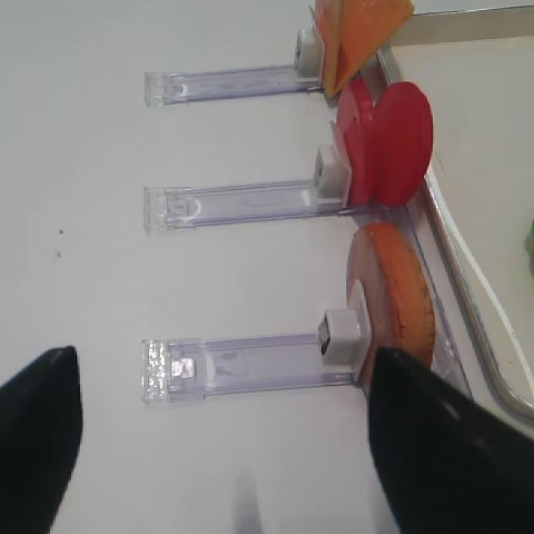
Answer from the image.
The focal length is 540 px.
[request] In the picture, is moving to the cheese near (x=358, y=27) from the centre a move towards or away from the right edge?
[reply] towards
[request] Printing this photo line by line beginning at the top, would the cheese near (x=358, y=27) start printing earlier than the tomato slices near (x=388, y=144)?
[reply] yes
